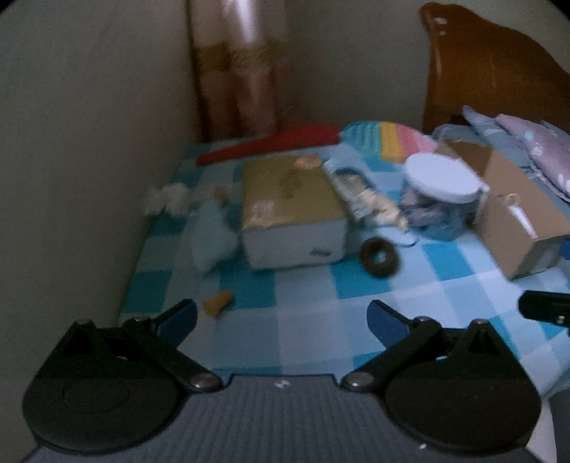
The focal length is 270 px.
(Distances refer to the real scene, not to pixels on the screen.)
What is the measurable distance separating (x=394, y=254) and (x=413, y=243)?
0.043 m

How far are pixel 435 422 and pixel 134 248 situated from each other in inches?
12.71

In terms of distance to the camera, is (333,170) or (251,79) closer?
(333,170)

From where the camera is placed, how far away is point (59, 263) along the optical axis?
6.08 inches

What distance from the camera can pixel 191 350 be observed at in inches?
7.79

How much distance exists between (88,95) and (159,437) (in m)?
0.282

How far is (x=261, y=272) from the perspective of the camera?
0.259 meters

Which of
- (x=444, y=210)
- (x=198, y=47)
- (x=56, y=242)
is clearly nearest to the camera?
(x=56, y=242)

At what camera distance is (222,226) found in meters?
0.261

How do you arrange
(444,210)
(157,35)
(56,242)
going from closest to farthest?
(56,242) < (444,210) < (157,35)

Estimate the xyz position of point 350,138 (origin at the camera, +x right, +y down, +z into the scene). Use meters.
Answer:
(0.131, -0.194, 0.479)

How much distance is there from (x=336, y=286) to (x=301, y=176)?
11.8cm

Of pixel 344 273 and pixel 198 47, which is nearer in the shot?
pixel 344 273

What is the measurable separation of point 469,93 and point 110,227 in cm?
134.4

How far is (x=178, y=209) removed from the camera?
0.309 meters

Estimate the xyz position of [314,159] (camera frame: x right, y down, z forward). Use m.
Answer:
(0.037, -0.093, 0.303)

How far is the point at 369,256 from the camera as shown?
9.81 inches

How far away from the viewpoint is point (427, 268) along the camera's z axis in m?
0.247

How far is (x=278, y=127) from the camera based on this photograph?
60.2cm

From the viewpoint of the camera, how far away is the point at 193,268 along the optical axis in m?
0.267

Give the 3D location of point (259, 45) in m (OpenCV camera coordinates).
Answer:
(-0.049, -0.396, 0.440)

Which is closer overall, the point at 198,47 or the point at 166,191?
the point at 166,191

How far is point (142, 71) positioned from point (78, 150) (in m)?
0.191
